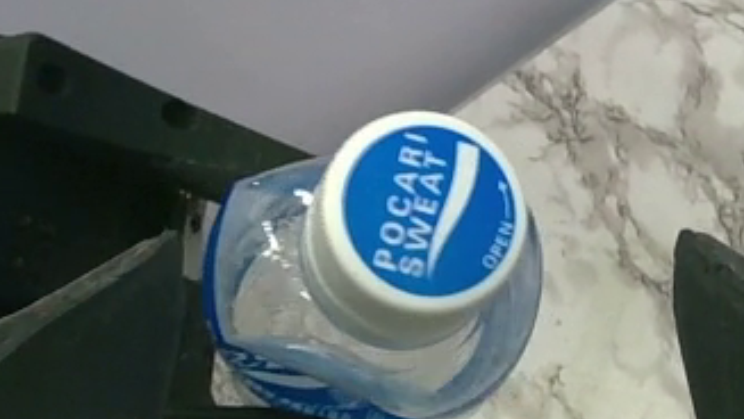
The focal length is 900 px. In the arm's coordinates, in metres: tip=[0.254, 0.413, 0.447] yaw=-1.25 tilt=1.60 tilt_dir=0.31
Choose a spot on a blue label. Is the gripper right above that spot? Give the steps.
Blue label: at (431, 196)
Where the gripper would land: (424, 257)
Offset right in the picture ≈ 0.007 m
Offset up in the picture ≈ -0.001 m
Picture right, in the arm's axes = (cos(yaw), sin(yaw)) = (cos(-1.25), sin(-1.25)) = (0.315, -0.949)
Picture up, in the arm's axes = (-sin(yaw), cos(yaw)) = (0.949, 0.315)
Move = offset right · picture right + offset up · picture up = 0.007 · (0.315, -0.949) + (-0.001) · (0.949, 0.315) = (0.001, -0.007) m
New position = tip + move = (0.254, 0.413) + (0.001, -0.007) = (0.255, 0.406) m
Distance to move = √(0.001² + (-0.007)²) = 0.007 m
Lined up (within 0.02 m)? 0.007 < 0.02, so yes
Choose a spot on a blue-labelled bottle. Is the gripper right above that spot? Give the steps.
Blue-labelled bottle: at (374, 272)
Where the gripper would land: (424, 257)
Offset right in the picture ≈ -0.002 m
Offset up in the picture ≈ -0.012 m
Picture right, in the arm's axes = (cos(yaw), sin(yaw)) = (cos(-1.25), sin(-1.25)) = (0.315, -0.949)
Picture up, in the arm's axes = (-sin(yaw), cos(yaw)) = (0.949, 0.315)
Move = offset right · picture right + offset up · picture up = -0.002 · (0.315, -0.949) + (-0.012) · (0.949, 0.315) = (-0.012, -0.002) m
New position = tip + move = (0.254, 0.413) + (-0.012, -0.002) = (0.242, 0.411) m
Distance to move = √((-0.012)² + (-0.002)²) = 0.012 m
Lined up (within 0.02 m)? 0.012 < 0.02, so yes
